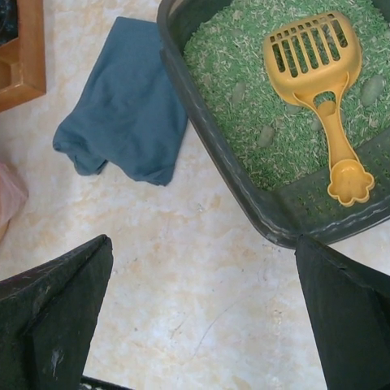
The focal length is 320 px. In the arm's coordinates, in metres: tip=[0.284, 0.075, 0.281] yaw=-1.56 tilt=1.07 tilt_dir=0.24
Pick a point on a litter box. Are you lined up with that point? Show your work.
Litter box: pixel (215, 142)
Where the gripper would land if lowered vertically: (280, 244)
Error right in the picture ≈ -0.063 m
Error up in the picture ≈ 0.111 m
Picture right, in the arm's axes = (cos(yaw), sin(yaw)) = (cos(-1.56), sin(-1.56)) = (0.011, -1.000)
Picture up, in the arm's axes = (-sin(yaw), cos(yaw)) = (1.000, 0.011)
Move = error right · picture right + error up · picture up = -0.063 · (0.011, -1.000) + 0.111 · (1.000, 0.011) = (0.110, 0.064) m
Goal = tip + move = (0.284, 0.075) + (0.110, 0.064) = (0.394, 0.139) m
Distance to move = √(0.110² + 0.064²) = 0.127 m
Lined up (within 0.02 m)? 0.127 ≥ 0.02, so no
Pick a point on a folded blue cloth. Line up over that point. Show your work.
Folded blue cloth: pixel (124, 106)
Where the gripper would land if lowered vertically: (280, 244)
Error right in the picture ≈ -0.229 m
Error up in the picture ≈ 0.204 m
Picture right, in the arm's axes = (cos(yaw), sin(yaw)) = (cos(-1.56), sin(-1.56)) = (0.011, -1.000)
Picture up, in the arm's axes = (-sin(yaw), cos(yaw)) = (1.000, 0.011)
Move = error right · picture right + error up · picture up = -0.229 · (0.011, -1.000) + 0.204 · (1.000, 0.011) = (0.201, 0.231) m
Goal = tip + move = (0.284, 0.075) + (0.201, 0.231) = (0.485, 0.306) m
Distance to move = √(0.201² + 0.231²) = 0.306 m
Lined up before moving (within 0.02 m)? 0.306 ≥ 0.02, so no
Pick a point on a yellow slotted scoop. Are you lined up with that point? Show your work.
Yellow slotted scoop: pixel (311, 57)
Where the gripper would land if lowered vertically: (280, 244)
Error right in the picture ≈ 0.040 m
Error up in the picture ≈ 0.210 m
Picture right, in the arm's axes = (cos(yaw), sin(yaw)) = (cos(-1.56), sin(-1.56)) = (0.011, -1.000)
Picture up, in the arm's axes = (-sin(yaw), cos(yaw)) = (1.000, 0.011)
Move = error right · picture right + error up · picture up = 0.040 · (0.011, -1.000) + 0.210 · (1.000, 0.011) = (0.210, -0.038) m
Goal = tip + move = (0.284, 0.075) + (0.210, -0.038) = (0.494, 0.037) m
Distance to move = √(0.210² + (-0.038)²) = 0.213 m
Lined up (within 0.02 m)? 0.213 ≥ 0.02, so no
